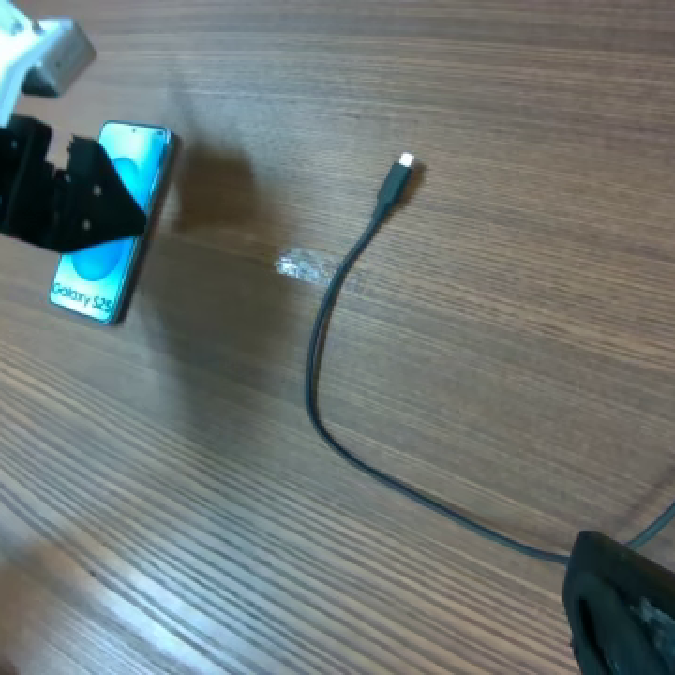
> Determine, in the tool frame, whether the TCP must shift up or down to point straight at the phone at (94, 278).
Down.
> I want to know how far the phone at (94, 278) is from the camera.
~17 inches.
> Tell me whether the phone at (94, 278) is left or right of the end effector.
Left.
